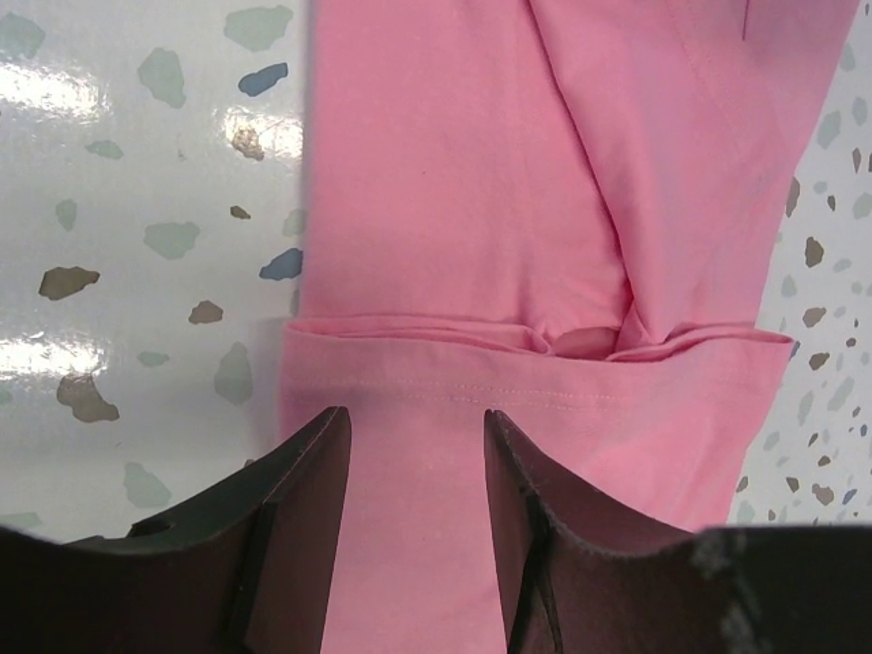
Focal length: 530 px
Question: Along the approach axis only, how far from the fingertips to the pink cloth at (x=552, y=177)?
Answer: 10.1 cm

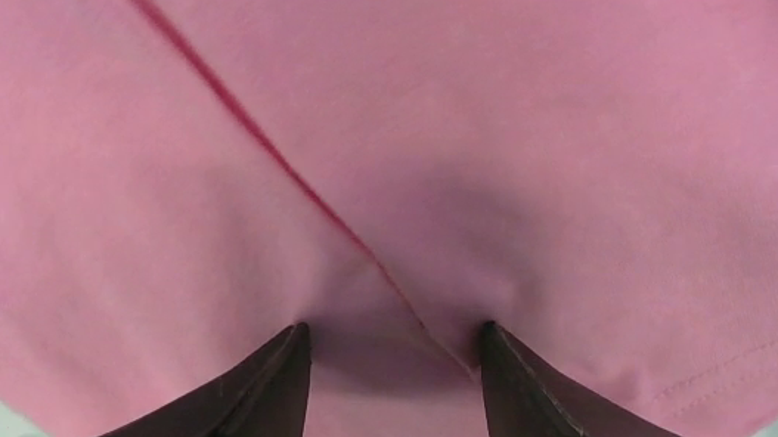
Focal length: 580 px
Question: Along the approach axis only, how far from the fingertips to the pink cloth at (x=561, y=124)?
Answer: 2.1 cm

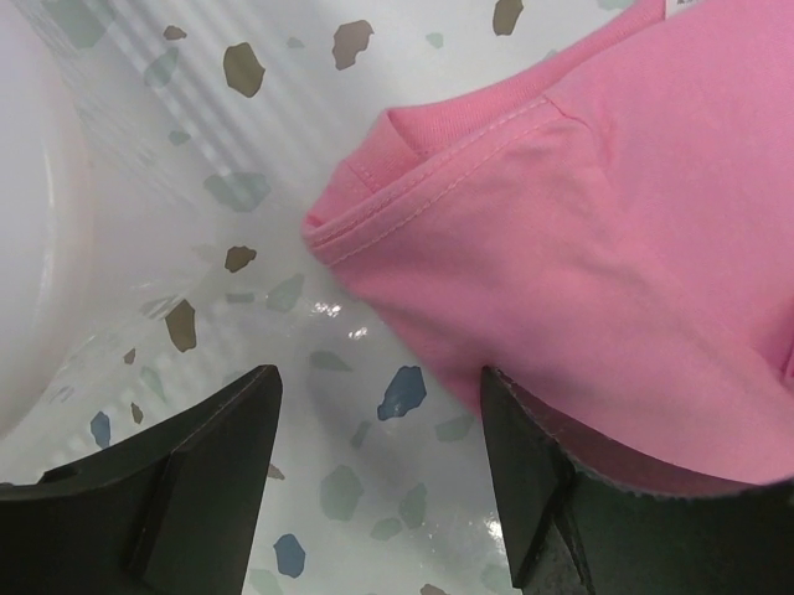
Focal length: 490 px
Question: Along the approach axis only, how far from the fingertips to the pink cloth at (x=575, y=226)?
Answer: 3.1 cm

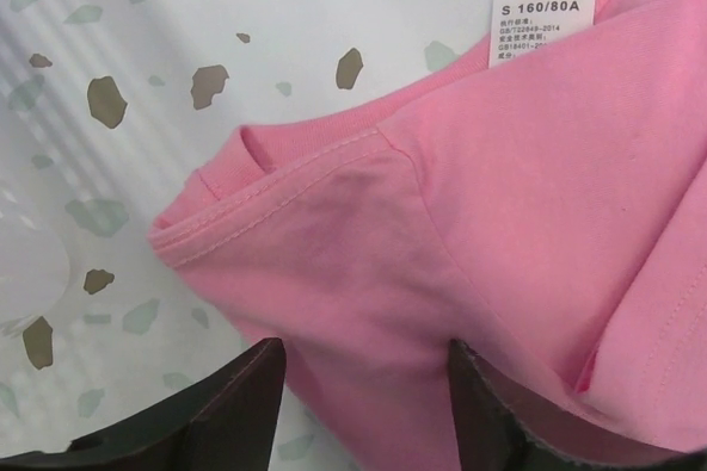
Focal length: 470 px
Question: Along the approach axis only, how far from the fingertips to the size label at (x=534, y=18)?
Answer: 7.2 cm

